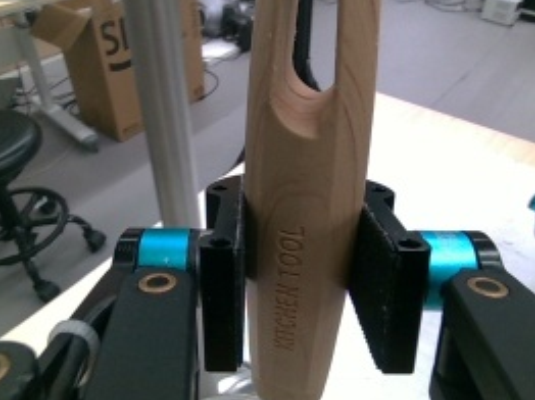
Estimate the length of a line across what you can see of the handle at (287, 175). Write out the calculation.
Actual span ≈ 2.4 cm
Edges: (246, 173), (364, 180)
Span in pixels = √((364 − 246)² + (180 − 173)²) = 118 px
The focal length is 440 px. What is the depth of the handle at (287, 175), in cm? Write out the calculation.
Depth = focal length × actual span / span in pixels = 440 × 2.4 / 118 = 8.9 cm
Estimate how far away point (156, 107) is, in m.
0.17
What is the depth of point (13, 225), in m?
1.25
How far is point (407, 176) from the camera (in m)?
0.65
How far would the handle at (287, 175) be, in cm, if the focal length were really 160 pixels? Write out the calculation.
Depth = focal length × actual span / span in pixels = 160 × 2.4 / 118 = 3.3 cm
